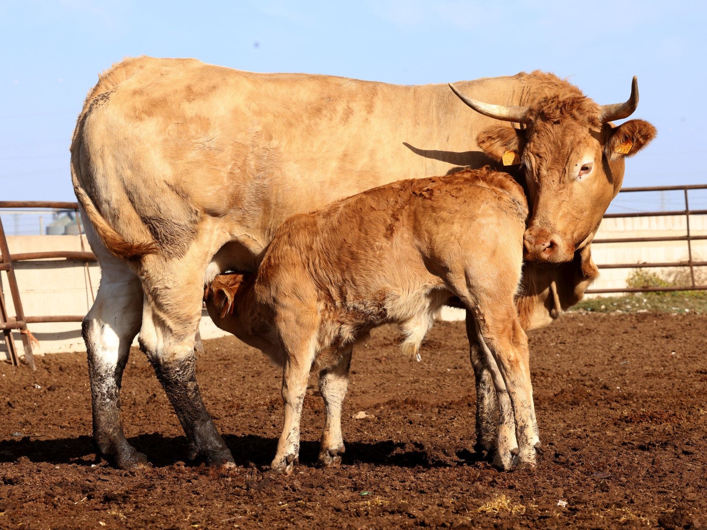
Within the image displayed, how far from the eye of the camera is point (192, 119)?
10917 mm

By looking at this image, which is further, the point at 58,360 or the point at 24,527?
the point at 58,360

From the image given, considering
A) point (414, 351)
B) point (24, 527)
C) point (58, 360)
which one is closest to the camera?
point (24, 527)

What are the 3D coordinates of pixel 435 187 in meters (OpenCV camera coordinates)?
(0.52, -0.49, 10.13)

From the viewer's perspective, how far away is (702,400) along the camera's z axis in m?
14.8

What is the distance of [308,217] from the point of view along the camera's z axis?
10.7 meters

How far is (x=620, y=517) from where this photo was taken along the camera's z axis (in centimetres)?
783

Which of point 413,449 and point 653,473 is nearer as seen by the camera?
point 653,473

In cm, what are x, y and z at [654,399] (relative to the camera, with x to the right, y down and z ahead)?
(286, 128, 1517)

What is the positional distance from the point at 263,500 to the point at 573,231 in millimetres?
2972

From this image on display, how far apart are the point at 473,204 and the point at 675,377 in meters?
8.23

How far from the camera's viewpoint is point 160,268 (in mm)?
11006

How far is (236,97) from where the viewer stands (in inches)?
440

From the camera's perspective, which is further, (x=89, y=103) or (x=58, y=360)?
(x=58, y=360)

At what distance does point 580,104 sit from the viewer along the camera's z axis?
10650 mm

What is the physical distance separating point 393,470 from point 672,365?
9453mm

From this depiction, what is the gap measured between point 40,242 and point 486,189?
1458cm

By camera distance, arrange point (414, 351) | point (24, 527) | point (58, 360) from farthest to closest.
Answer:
point (58, 360) > point (414, 351) > point (24, 527)

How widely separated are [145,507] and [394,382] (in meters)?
9.74

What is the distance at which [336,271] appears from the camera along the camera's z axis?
33.6 ft

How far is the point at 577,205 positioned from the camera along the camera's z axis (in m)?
10.5

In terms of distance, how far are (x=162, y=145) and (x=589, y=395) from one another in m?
6.60

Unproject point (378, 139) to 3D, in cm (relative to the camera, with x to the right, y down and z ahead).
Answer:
(18, -89, 1130)
